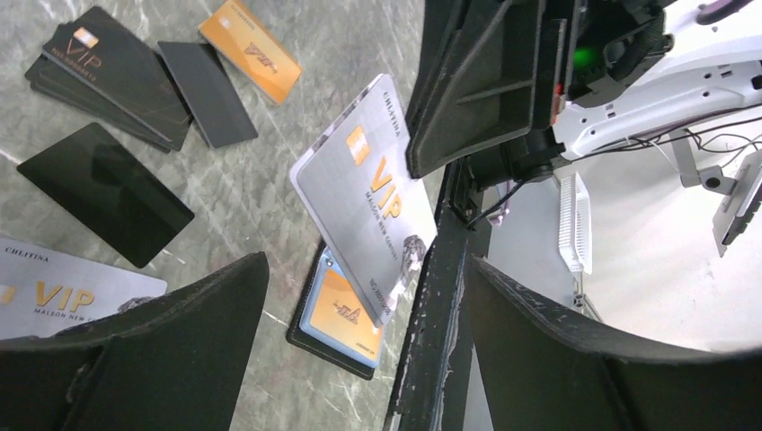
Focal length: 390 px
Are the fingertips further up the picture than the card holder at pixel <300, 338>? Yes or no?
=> Yes.
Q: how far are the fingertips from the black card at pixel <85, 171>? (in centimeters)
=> The black card at pixel <85, 171> is 20.0 cm away.
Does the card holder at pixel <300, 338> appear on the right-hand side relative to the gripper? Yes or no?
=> no
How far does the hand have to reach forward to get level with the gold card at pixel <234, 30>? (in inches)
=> Something like 10.1 in.
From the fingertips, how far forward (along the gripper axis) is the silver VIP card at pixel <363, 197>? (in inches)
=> Around 0.3 in forward.
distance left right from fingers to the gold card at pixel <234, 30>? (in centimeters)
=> Roughly 12.3 cm left.
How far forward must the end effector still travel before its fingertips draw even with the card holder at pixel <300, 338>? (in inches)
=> Close to 1.6 in.
